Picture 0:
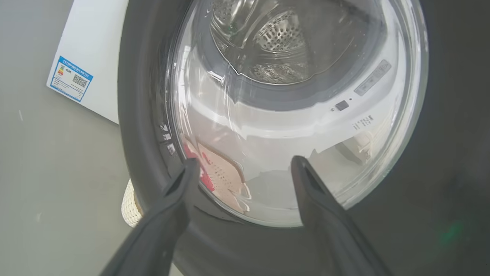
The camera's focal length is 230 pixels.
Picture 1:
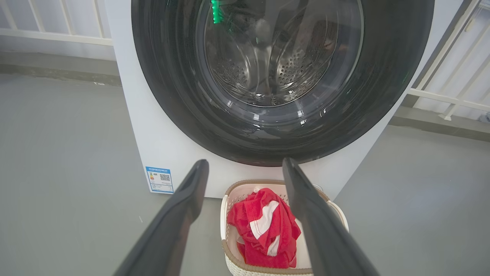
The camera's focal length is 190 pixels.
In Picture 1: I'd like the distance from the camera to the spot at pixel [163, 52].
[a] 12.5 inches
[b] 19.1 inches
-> [a] 12.5 inches
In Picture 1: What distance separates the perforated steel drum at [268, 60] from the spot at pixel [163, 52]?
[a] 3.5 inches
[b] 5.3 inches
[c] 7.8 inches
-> [c] 7.8 inches
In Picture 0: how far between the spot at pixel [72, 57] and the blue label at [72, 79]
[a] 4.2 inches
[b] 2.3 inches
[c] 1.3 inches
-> [b] 2.3 inches
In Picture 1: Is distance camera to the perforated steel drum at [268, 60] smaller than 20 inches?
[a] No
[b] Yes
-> [b] Yes
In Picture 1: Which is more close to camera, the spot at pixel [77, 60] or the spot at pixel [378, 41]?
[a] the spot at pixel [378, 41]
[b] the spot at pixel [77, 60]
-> [a] the spot at pixel [378, 41]
